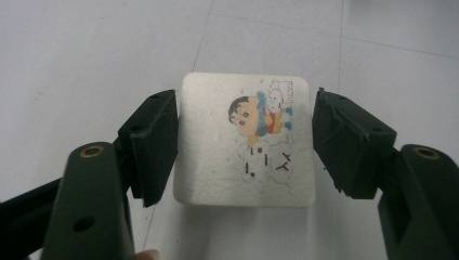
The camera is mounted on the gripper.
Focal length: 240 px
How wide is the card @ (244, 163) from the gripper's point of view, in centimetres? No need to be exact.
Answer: 5 centimetres
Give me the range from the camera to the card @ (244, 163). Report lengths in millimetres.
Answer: 87 millimetres
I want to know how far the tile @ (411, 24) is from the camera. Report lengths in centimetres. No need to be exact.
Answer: 17 centimetres
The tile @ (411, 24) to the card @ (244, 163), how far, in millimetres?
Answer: 172 millimetres
